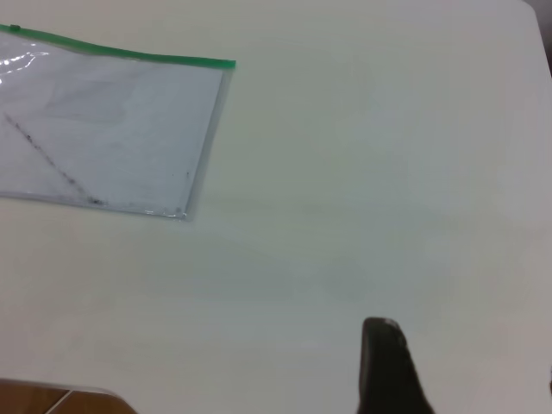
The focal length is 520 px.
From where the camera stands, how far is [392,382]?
9.4 centimetres

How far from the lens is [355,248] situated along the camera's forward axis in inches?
20.78

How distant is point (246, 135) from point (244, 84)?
7.8 cm

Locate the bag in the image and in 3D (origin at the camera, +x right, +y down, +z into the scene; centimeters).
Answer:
(113, 129), at (-18.1, -9.4, 60.4)

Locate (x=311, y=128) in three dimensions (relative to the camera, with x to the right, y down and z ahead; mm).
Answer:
(47, -96, 604)

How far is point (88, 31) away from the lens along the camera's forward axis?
2.259ft

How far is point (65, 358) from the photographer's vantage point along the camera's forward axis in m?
0.477

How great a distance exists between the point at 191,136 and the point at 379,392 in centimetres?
53.1

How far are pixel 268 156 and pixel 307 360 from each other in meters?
0.227

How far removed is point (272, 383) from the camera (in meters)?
0.465

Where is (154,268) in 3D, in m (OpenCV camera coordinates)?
(-0.115, 0.057, 0.519)

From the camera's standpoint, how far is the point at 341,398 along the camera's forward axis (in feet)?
1.503

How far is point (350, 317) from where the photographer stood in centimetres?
49.3

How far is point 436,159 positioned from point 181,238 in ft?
0.950

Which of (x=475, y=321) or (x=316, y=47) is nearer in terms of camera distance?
(x=475, y=321)

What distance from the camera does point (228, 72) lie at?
2.127 ft

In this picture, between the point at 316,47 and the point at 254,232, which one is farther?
the point at 316,47
